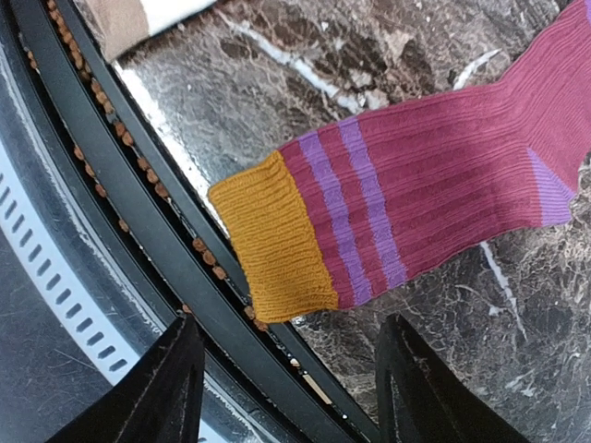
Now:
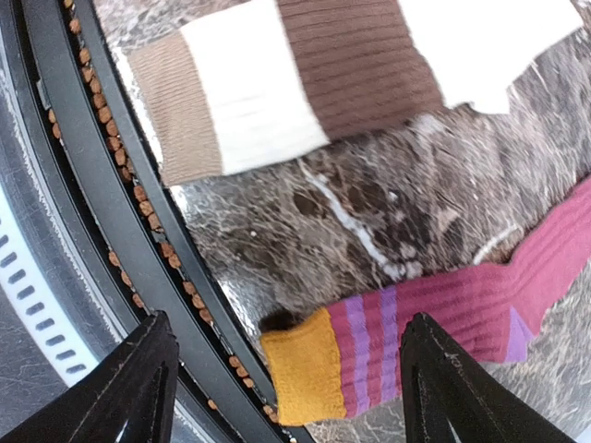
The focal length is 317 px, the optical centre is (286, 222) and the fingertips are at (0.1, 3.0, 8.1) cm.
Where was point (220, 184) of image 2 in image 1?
[155, 53]
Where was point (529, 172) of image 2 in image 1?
out of view
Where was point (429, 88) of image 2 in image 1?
out of view
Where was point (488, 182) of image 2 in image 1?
[439, 4]
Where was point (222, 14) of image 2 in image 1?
out of view
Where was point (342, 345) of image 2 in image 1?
[304, 192]
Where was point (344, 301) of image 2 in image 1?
[297, 138]
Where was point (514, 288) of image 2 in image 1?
[523, 123]
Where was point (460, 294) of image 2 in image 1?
[446, 124]
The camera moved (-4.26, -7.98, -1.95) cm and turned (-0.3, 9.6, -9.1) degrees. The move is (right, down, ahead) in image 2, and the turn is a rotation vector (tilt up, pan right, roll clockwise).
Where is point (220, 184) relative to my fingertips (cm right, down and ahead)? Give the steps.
Same point in image 1: (155, 53)
Lens distortion: too large to triangulate
Depth by eye ~ 14.2 cm
Right of the camera = (x - centre x) * depth / focal length = (220 - 286) * 14.2 / 317 = -3.0 cm
Down from the camera = (y - centre y) * depth / focal length = (184 - 222) * 14.2 / 317 = -1.7 cm
Offset = (right, down, depth) - fingertips = (-3.0, -1.7, 14.2) - (0.1, 3.0, 8.1) = (-3.1, -4.7, 6.1) cm
Between the fingers? no
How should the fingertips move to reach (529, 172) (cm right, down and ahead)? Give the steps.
Same point in image 1: out of view, so can't triangulate
Depth by eye ~ 16.1 cm
Right of the camera ~ 15.7 cm
Down from the camera ~ -3.2 cm
Offset = (right, down, depth) - fingertips = (15.7, -3.2, 16.1) - (0.1, 3.0, 8.1) = (15.6, -6.2, 8.0) cm
Between the fingers? no
